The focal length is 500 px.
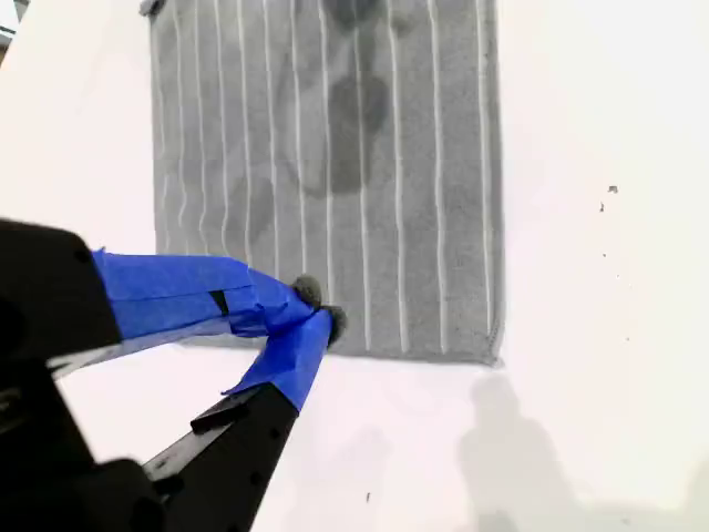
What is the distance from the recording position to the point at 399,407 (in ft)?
0.898

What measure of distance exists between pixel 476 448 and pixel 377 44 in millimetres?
233

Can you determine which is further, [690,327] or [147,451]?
[147,451]

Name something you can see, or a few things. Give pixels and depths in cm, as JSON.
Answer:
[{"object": "towel", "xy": [420, 167], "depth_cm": 27.7}]

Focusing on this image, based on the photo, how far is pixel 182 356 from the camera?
38.1 centimetres

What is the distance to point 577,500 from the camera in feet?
0.717

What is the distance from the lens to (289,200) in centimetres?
34.2

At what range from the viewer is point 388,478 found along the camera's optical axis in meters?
0.275

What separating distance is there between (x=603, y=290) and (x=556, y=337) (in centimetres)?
2.9

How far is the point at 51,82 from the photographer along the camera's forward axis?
0.587 metres

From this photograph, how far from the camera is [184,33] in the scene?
0.421m

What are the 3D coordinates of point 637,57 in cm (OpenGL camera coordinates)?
(11.9, 8.9, -21.4)

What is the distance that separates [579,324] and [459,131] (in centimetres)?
11.4

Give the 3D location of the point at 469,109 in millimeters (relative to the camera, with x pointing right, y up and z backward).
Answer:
(58, 81, -261)

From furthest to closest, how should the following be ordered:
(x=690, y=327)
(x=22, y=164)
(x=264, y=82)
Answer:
(x=22, y=164)
(x=264, y=82)
(x=690, y=327)

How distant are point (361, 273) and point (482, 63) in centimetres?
13.0

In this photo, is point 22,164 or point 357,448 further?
point 22,164

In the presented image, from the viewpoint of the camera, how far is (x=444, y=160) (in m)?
0.268
